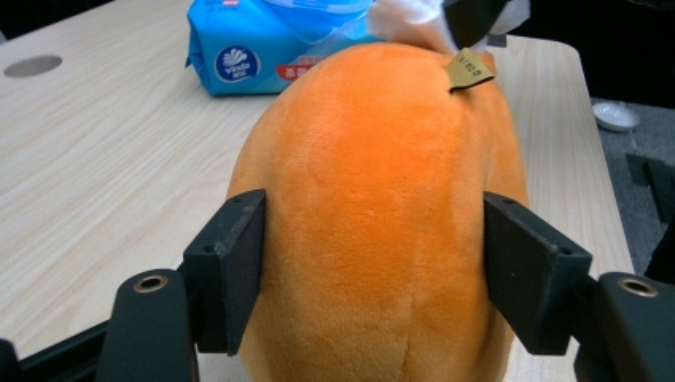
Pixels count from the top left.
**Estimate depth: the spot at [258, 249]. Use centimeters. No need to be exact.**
The depth is 8 centimeters.

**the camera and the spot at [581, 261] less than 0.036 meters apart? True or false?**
False

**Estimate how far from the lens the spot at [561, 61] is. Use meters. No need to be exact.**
About 0.35 meters.

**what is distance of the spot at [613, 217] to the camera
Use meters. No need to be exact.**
0.21 meters.

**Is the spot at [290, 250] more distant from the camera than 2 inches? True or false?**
True

